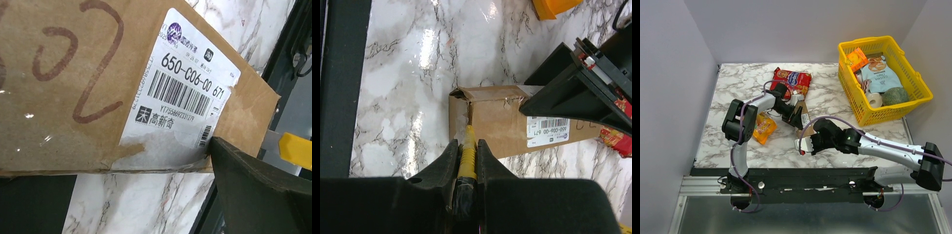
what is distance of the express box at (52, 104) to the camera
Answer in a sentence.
The express box at (52, 104) sits about 0.068 m away.
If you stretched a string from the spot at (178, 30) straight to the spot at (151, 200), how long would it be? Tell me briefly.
About 0.183 m, straight-line.
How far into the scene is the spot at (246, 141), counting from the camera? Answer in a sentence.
The depth is 0.177 m.
